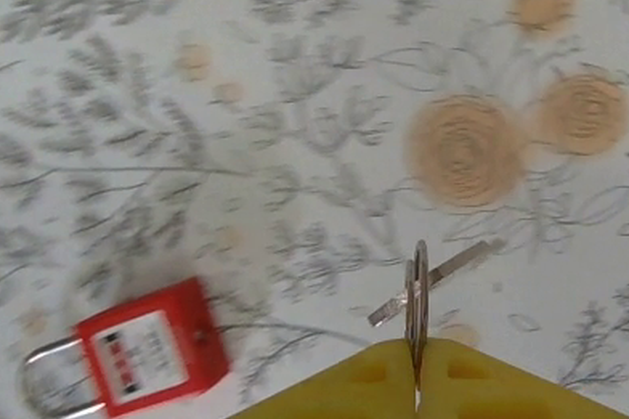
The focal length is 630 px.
Q1. gripper aperture needed for the red padlock (mm)? Roughly is fine.
A1. 38 mm

Q2. How far is the red padlock from where the picture was taken (mm)? Roughly is fine.
A2. 223 mm

